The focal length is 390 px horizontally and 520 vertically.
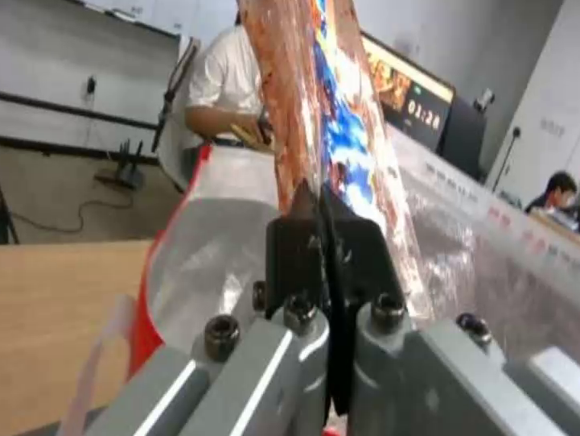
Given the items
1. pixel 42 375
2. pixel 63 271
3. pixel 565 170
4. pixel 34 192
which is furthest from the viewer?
pixel 565 170

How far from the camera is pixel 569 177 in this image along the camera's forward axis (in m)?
4.252

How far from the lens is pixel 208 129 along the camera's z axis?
5.686ft

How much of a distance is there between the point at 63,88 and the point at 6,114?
0.366 metres

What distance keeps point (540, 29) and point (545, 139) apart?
1.262 meters

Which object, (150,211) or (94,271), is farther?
(150,211)

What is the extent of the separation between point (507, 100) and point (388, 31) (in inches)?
83.05

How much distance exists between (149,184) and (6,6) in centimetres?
119.8

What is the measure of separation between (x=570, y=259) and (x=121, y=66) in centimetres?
301.6

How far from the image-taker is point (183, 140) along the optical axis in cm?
192.5

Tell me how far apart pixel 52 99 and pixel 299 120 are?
2947 mm

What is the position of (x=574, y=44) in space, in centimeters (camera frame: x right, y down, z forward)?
(327.2, -149.2, 446.7)

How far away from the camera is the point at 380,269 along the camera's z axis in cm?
11.6

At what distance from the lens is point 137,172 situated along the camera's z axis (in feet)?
9.689

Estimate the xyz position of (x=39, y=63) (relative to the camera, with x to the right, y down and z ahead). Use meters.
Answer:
(-1.602, -0.741, 2.427)

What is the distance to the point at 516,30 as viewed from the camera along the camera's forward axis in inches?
206.74

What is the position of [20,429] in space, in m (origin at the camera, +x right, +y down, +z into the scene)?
(-0.264, 0.155, 0.374)

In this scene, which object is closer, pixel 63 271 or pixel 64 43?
pixel 63 271

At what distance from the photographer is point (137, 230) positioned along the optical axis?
240.4 cm

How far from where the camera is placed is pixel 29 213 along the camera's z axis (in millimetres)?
2077

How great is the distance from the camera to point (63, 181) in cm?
247.9

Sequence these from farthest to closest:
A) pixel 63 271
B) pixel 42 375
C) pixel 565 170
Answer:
pixel 565 170
pixel 63 271
pixel 42 375
